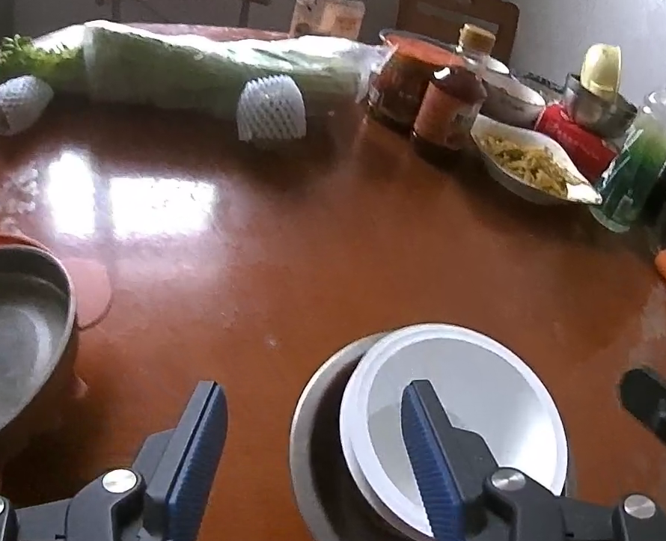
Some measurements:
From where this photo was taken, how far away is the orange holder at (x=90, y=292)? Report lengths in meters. 0.21 meters.
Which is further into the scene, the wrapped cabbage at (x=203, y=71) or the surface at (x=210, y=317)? The wrapped cabbage at (x=203, y=71).
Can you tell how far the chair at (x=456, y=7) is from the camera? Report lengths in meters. 1.20 meters.
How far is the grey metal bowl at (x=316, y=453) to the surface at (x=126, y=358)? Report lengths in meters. 0.12 meters.
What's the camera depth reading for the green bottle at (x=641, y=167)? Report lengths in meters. 0.44 meters.
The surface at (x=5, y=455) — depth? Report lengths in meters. 0.14 meters.
